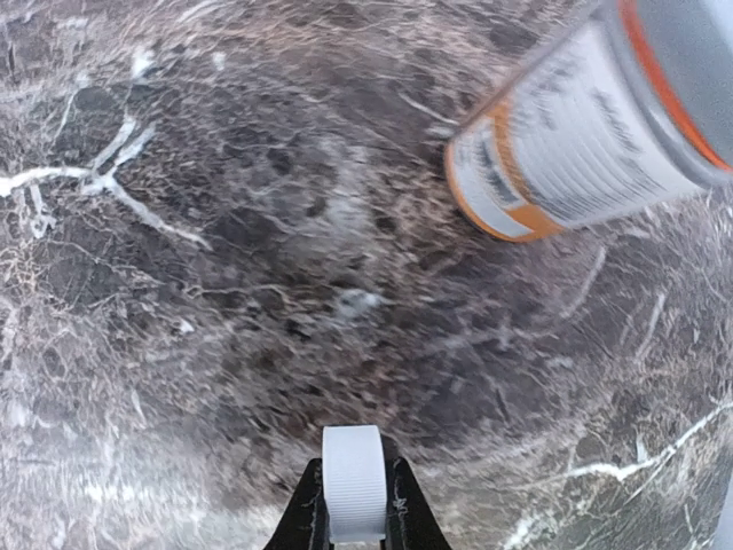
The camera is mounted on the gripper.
Estimate the camera's range to pixel (265, 280).
Answer:
121 mm
Does pixel (336, 97) sit beyond the 54 mm mark from the camera? Return a boolean.
Answer:
True
Determine whether pixel (339, 44) is positioned at a distance of less than 100 mm from the camera. Return a boolean.
Answer:
False
Any idea how far pixel (504, 112) is from pixel (628, 419)?
Answer:
156 mm
Along the viewing direction, how far away is pixel (220, 504)?
Answer:
112 mm
Identify the one closer to the camera: pixel (628, 419) or pixel (504, 112).
Answer:
Pixel (504, 112)
Along the viewing direction, how far away is pixel (674, 331)?
Answer:
161 mm
